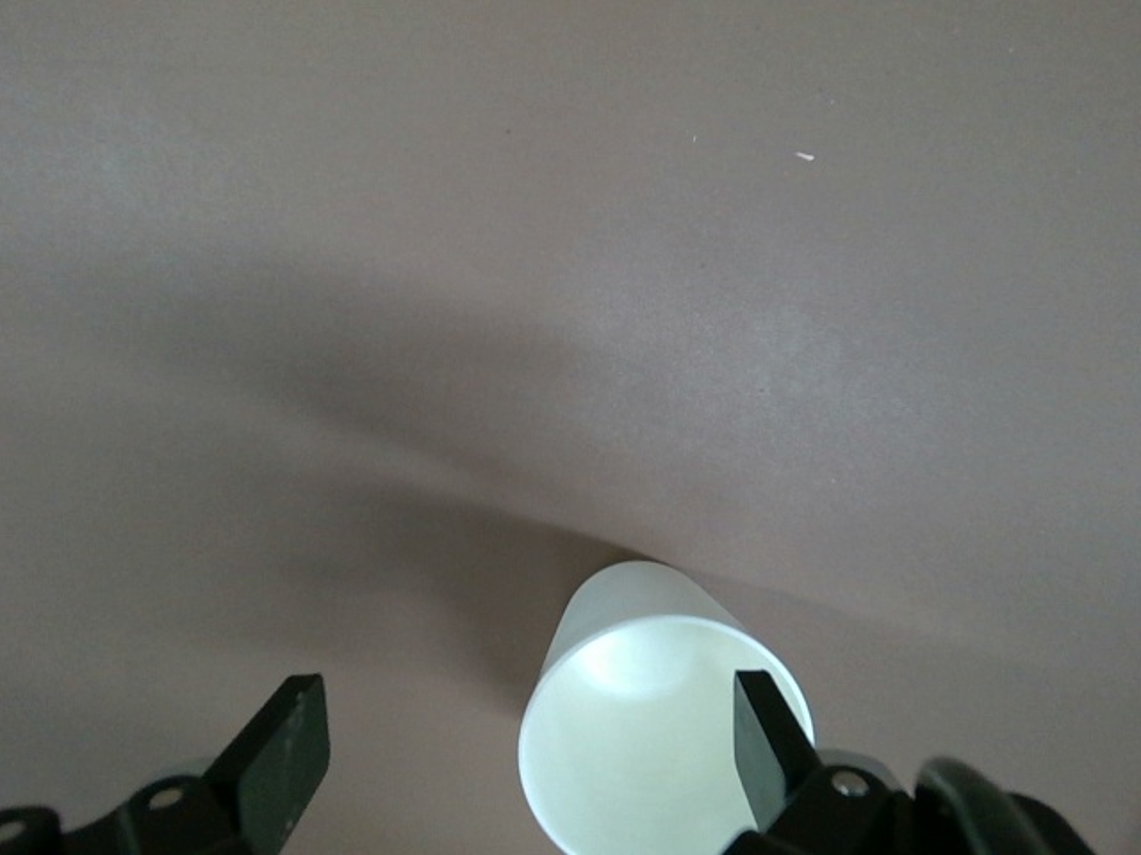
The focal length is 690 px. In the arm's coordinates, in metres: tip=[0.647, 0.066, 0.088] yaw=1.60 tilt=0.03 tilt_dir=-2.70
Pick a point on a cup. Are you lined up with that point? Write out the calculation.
Cup: at (651, 715)
Going straight down, the gripper lands at: (545, 570)
Gap right in the image ~ 0.038 m
Gap up in the image ~ -0.049 m
Image right, in the arm's axes = (cos(yaw), sin(yaw)) = (cos(1.60), sin(1.60)) = (-0.029, 1.000)
Image up, in the arm's axes = (-sin(yaw), cos(yaw)) = (-1.000, -0.029)
Move = gap right * image right + gap up * image up = 0.038 * (-0.029, 1.000) + (-0.049) * (-1.000, -0.029) = (0.048, 0.039) m
New position = tip + move = (0.647, 0.066) + (0.048, 0.039) = (0.695, 0.105) m
Length of the move = sqrt(0.048**2 + 0.039**2) = 0.062 m
Lined up (within 0.02 m)? 0.062 >= 0.02, so no
